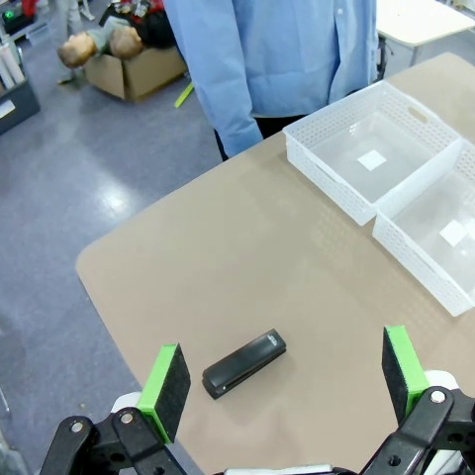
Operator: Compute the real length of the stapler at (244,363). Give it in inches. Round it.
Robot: 5
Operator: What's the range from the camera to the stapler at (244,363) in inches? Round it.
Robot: 17
